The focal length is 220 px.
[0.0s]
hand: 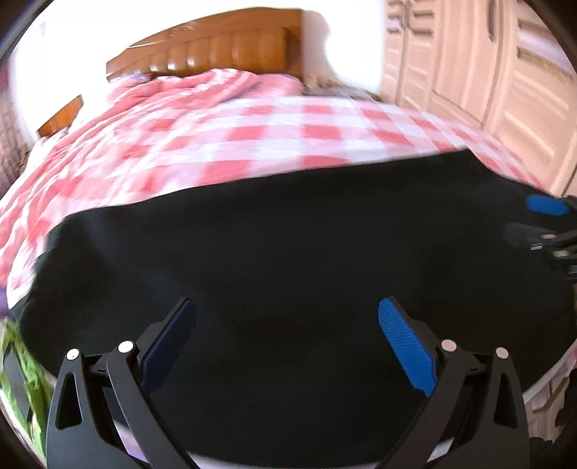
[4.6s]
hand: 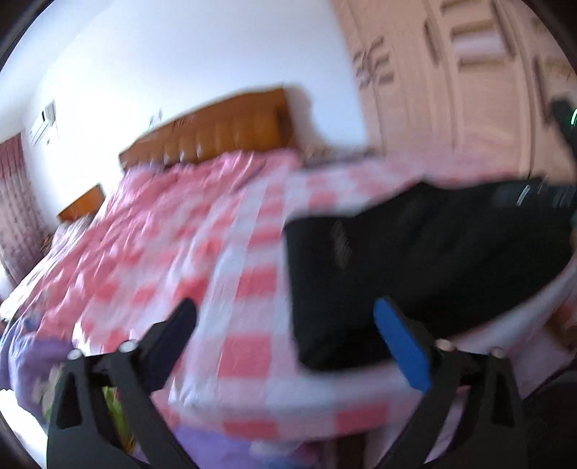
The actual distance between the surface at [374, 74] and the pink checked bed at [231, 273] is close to 154.2 cm.
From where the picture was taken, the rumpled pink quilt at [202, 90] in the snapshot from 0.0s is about 77.1 cm away.
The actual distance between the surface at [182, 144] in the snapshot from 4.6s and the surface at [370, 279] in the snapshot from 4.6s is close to 193.7 cm.
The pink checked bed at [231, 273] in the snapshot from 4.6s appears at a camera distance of 32.8 cm.
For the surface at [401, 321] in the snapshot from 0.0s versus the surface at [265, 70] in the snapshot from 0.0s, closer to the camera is the surface at [401, 321] in the snapshot from 0.0s.
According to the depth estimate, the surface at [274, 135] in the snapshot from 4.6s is 159.1 cm from the camera.
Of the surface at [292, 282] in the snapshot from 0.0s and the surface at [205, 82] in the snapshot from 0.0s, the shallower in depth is the surface at [292, 282] in the snapshot from 0.0s.
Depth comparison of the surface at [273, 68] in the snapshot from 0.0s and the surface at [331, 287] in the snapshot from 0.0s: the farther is the surface at [273, 68] in the snapshot from 0.0s.
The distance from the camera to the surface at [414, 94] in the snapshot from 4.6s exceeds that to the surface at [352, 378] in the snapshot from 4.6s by 63.2 cm.
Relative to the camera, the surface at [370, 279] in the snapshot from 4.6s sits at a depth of 19.7 cm.
